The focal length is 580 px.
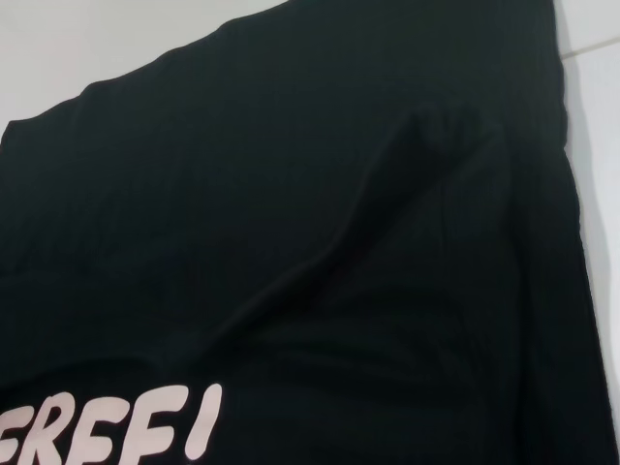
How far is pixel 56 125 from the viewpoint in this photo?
1.844ft

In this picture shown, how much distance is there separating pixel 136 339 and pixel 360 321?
14.2cm

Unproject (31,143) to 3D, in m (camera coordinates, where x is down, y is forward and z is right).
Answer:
(-0.087, 0.569, -0.273)

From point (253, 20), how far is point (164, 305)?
0.849ft

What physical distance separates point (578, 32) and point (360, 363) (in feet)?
0.67

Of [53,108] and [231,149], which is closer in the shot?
[231,149]

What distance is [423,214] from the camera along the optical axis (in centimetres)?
28.4

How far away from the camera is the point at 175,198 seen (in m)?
0.40

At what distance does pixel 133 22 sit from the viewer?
0.62 m

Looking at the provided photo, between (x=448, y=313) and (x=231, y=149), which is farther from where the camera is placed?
(x=231, y=149)

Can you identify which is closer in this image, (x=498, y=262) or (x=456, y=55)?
(x=498, y=262)

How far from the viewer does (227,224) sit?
35.5 centimetres

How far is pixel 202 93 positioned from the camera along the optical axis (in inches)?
18.00

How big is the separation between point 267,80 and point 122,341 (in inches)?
8.07

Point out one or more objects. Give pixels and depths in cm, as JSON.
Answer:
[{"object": "black shirt", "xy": [292, 194], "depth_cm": 34.1}]

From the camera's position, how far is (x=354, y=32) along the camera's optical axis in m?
0.40

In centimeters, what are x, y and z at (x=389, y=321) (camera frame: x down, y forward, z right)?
(3.9, 26.2, 3.3)

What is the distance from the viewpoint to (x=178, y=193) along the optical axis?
1.310 feet
